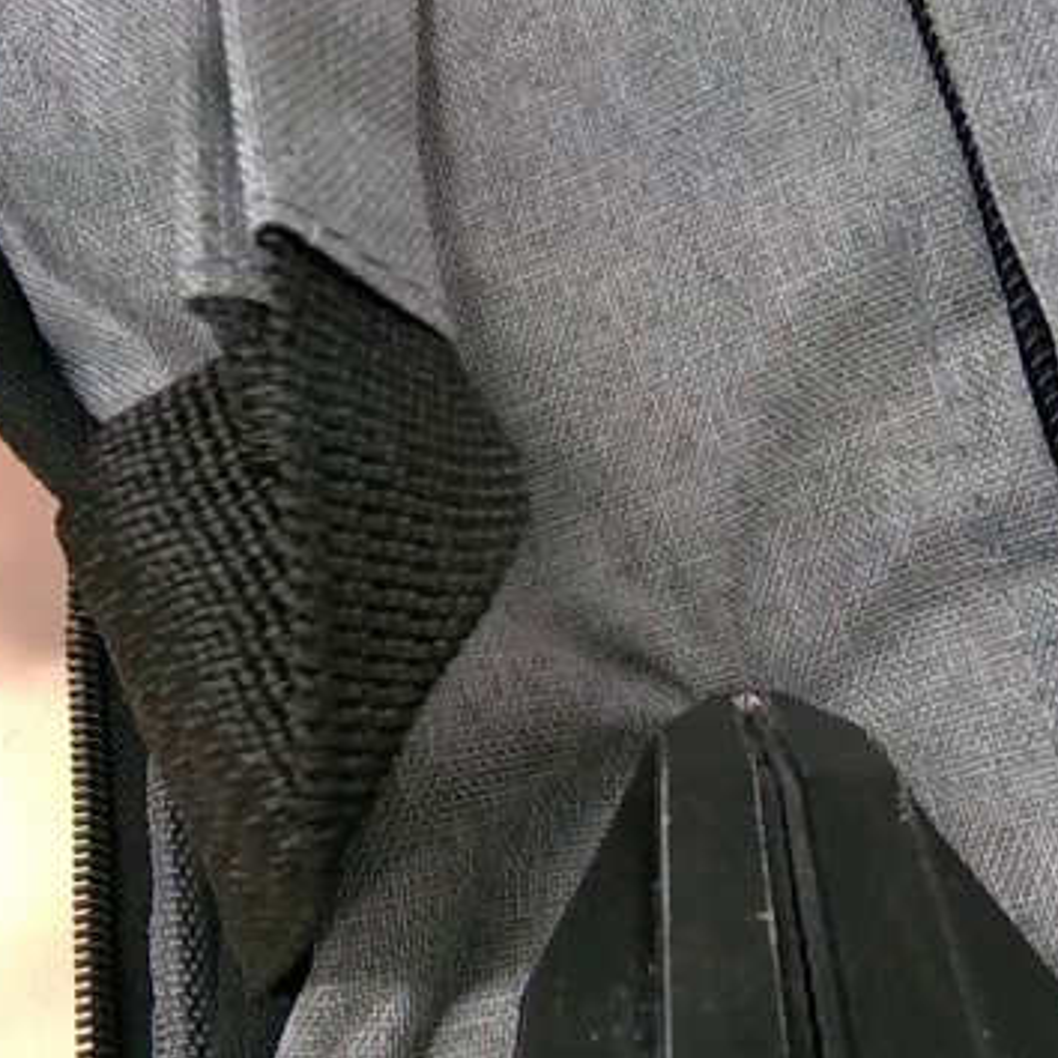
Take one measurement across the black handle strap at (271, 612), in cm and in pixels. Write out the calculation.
Physical size ≈ 2.7 cm
Endpoints: (60, 506), (428, 691)
Size in the image = √((428 - 60)² + (691 - 506)²) = 412 px
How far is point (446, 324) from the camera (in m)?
0.090
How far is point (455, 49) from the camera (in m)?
0.094
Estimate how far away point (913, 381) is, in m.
0.095
